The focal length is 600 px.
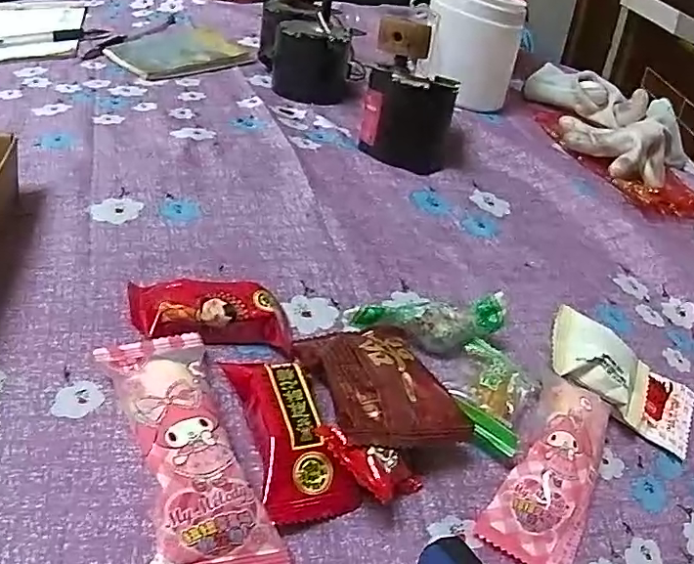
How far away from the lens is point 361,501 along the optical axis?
0.624 ft

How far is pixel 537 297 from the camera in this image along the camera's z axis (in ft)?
1.030

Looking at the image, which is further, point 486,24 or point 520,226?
point 486,24

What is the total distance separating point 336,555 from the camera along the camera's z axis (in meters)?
0.175

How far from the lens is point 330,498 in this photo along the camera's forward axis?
18.3 centimetres

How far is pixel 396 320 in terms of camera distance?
0.836 feet

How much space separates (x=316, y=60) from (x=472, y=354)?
0.267 m

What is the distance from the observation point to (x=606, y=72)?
154.8cm

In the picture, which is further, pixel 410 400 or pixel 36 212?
pixel 36 212

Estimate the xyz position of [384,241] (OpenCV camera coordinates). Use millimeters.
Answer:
(20, -21, 316)

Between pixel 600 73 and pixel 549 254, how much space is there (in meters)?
1.532

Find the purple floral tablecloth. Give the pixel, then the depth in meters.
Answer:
(80, 160), 0.310 meters

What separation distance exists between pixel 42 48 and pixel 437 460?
47.6 centimetres

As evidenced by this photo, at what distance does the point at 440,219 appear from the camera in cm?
34.6

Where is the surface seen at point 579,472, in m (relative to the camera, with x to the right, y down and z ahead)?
(0.090, 0.065, 0.205)

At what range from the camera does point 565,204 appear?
1.293 feet

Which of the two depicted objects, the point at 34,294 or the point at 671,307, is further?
the point at 671,307

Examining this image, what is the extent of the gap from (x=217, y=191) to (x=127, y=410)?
0.534 ft
